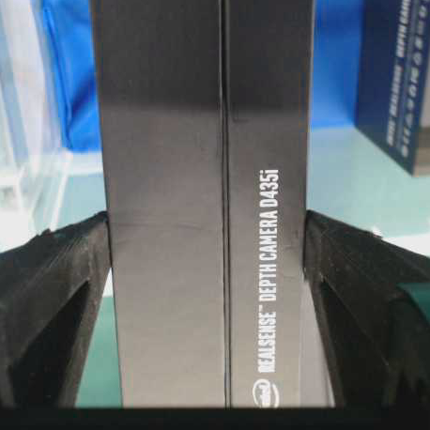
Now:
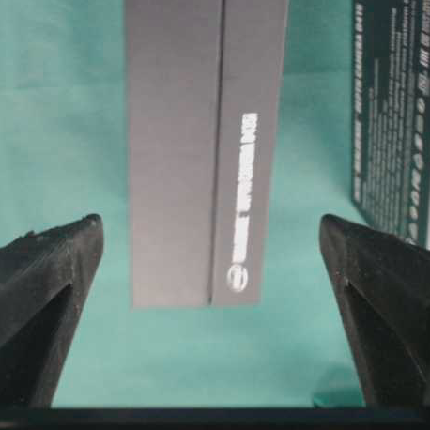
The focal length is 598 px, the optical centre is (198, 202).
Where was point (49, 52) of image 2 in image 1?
hidden
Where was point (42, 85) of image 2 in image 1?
hidden
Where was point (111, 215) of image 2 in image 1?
[104, 388]
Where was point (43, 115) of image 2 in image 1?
hidden
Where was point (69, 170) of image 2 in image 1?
hidden
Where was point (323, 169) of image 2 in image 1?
hidden
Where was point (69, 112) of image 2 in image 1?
hidden
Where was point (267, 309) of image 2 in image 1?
out of view
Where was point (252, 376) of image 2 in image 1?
out of view
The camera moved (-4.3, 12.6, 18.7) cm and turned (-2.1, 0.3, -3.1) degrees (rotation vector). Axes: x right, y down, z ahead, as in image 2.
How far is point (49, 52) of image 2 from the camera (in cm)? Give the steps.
In image 1: hidden, so can't triangulate
Depth by eye ≈ 27.1 cm
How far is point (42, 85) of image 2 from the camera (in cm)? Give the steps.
In image 1: hidden, so can't triangulate
Depth by eye ≈ 27.9 cm
